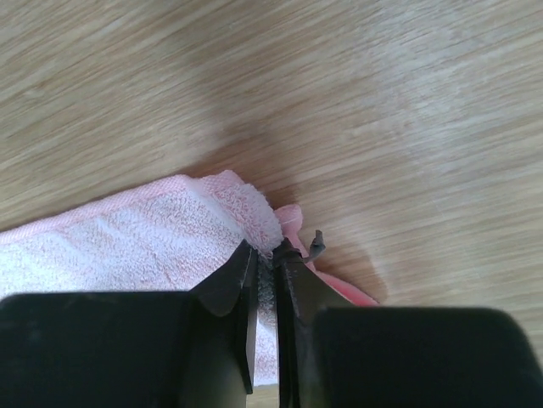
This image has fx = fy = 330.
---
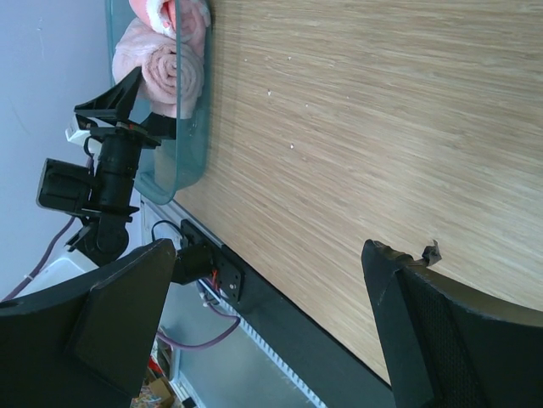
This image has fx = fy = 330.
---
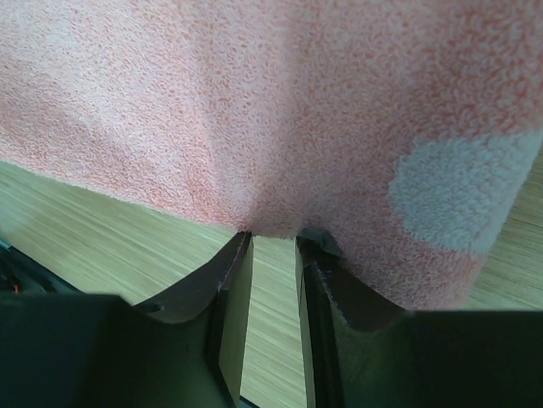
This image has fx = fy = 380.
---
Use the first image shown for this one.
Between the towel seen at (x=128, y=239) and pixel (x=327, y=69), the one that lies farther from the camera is the towel seen at (x=128, y=239).
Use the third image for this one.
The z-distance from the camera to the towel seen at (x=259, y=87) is 10.5 cm.
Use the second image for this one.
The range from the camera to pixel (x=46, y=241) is 71.1 cm.
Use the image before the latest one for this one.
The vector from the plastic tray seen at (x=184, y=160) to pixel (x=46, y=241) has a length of 43.0 cm.
